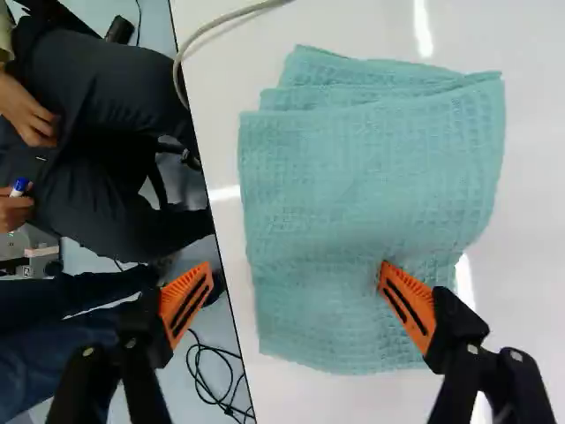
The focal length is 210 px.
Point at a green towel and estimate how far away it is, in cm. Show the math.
Location: (372, 158)
Edge pixels: (340, 373), (382, 60)
Size in pixels = sqrt((382 - 340)**2 + (373 - 60)**2) = 316 px
Actual size ~ 24.3 cm
Distance from the camera = focal length * actual size / size in pixels = 210 * 24.3 / 316 = 16.1 cm
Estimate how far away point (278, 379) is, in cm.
20.1
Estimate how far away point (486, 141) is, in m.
0.138
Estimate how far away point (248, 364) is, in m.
0.207
